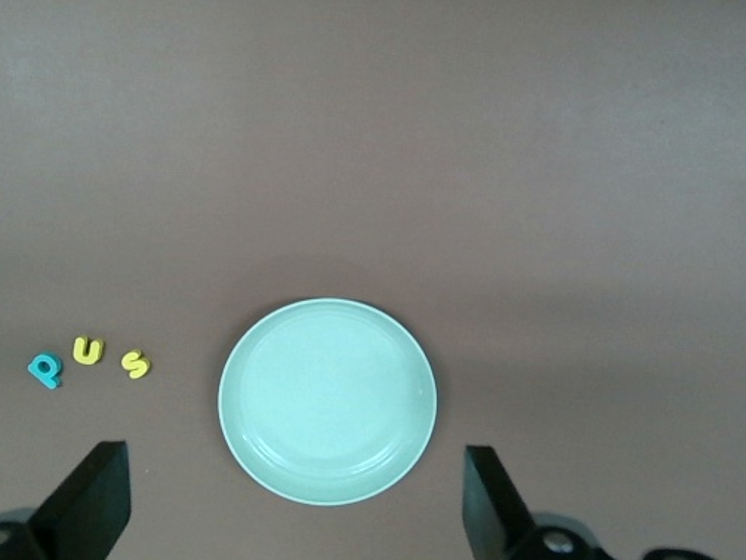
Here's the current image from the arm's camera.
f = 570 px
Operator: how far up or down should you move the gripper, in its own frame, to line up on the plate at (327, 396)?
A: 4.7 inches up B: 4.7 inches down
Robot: B
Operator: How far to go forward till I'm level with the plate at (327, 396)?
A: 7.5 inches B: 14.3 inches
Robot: B
